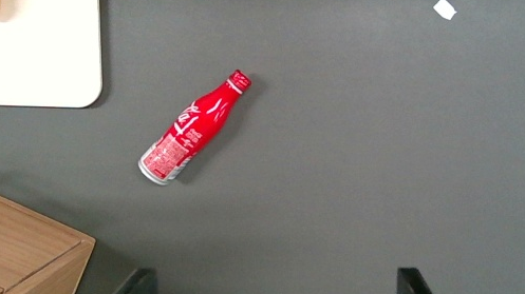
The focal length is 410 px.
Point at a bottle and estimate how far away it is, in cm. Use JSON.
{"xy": [201, 120], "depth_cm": 52.2}
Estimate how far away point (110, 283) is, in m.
0.610
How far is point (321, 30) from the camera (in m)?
0.564
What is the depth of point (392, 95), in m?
0.574
